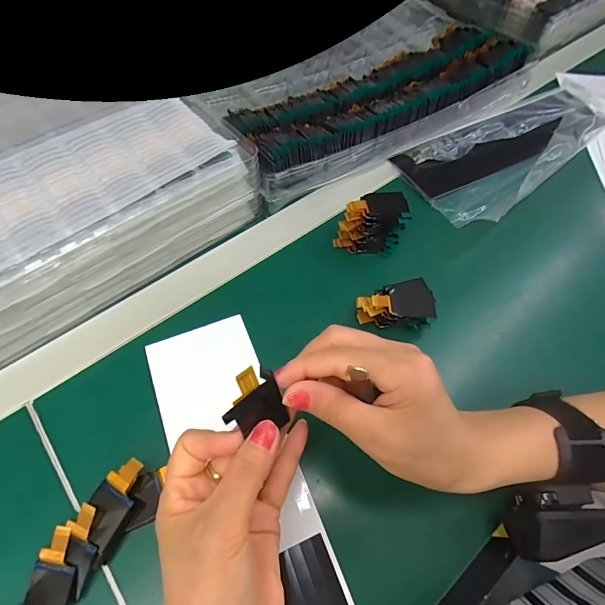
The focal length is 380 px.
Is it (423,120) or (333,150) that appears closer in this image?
(333,150)

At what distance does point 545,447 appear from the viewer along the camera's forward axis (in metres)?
0.226

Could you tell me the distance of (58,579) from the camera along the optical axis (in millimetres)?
228

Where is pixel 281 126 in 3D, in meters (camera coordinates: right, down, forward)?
(-0.023, -0.188, 0.407)

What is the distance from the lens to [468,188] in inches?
17.89

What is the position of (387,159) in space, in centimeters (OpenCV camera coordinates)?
(10.1, -17.0, 45.1)

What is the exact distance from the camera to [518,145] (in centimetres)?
48.2

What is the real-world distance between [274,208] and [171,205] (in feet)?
0.377

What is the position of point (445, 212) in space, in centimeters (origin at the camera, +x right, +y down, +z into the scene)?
(15.4, -9.8, 41.2)

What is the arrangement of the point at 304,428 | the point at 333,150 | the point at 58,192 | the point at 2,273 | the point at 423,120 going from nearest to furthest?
the point at 304,428 < the point at 2,273 < the point at 58,192 < the point at 333,150 < the point at 423,120

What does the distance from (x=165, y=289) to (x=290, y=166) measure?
0.171 metres

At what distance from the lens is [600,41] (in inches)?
24.99

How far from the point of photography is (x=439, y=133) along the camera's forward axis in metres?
0.471

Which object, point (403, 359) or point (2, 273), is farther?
point (2, 273)

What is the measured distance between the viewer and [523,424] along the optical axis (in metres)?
0.239

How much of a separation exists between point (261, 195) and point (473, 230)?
0.225m

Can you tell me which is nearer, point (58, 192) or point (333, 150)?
point (58, 192)

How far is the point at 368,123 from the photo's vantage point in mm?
410

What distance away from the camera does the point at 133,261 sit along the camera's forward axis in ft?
1.079

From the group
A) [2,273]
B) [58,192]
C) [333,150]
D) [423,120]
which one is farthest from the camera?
[423,120]

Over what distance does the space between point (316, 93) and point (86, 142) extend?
0.263 meters

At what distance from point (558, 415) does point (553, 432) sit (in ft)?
0.062

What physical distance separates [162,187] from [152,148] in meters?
0.050
